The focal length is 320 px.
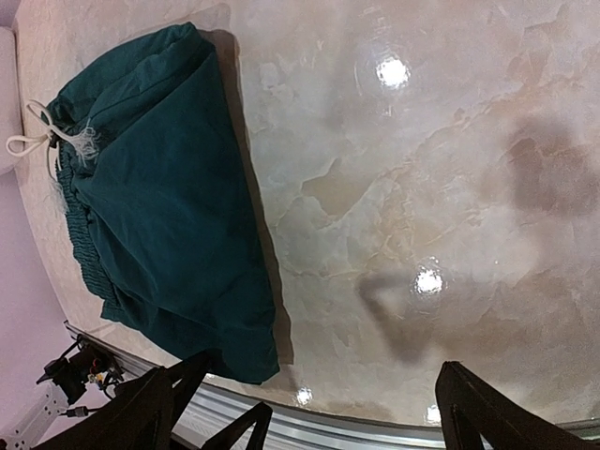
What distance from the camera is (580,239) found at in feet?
0.39

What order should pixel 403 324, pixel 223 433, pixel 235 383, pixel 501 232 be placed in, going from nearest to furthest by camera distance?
pixel 501 232 < pixel 403 324 < pixel 223 433 < pixel 235 383

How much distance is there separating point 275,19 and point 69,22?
1.045ft

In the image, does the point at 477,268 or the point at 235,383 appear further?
the point at 235,383

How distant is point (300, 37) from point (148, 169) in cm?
11.7

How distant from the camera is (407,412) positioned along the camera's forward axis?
0.21m

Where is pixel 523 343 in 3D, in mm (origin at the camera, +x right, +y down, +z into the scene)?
(133, 71, 150)

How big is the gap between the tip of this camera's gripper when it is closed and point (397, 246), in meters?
0.10

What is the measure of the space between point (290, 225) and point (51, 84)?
419 mm

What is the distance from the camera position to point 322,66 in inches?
6.26

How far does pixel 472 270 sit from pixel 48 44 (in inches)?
22.04

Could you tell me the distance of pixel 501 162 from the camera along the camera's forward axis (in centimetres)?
13.2

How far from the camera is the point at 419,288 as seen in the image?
174 millimetres

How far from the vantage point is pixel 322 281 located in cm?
20.5

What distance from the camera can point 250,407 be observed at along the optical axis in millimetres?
305

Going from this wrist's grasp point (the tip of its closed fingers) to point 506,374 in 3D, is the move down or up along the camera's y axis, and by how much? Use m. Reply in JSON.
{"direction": "down", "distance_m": 0.044}

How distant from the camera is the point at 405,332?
18.7 centimetres

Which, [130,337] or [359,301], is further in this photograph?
[130,337]

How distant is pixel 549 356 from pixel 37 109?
2.208 ft

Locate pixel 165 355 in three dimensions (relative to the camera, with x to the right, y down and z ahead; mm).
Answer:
(-176, 170, 364)

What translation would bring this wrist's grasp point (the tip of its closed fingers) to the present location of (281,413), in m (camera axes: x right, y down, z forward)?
(-0.021, 0.138, 0.190)

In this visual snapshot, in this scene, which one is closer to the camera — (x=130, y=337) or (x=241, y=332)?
(x=241, y=332)

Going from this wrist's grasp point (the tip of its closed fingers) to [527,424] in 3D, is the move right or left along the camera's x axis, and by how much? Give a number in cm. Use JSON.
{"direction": "right", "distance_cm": 5.1}

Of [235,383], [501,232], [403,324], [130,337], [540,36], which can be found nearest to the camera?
[540,36]

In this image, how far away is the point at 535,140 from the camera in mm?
120

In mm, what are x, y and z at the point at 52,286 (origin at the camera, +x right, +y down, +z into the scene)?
(-601, 151, 601)

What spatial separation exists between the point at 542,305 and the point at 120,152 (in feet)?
0.88
